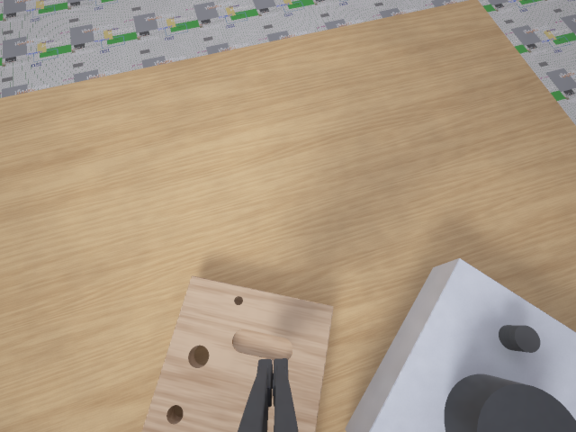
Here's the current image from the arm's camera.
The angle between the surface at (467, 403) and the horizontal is 90 degrees.
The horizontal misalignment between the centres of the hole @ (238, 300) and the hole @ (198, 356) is 1.6 inches.
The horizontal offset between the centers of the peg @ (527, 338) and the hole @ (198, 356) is 7.4 inches.
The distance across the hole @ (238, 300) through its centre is 0.2 inches.
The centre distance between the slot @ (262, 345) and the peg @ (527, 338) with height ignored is 5.8 inches.
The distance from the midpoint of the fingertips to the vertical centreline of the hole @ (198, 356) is 1.9 inches.
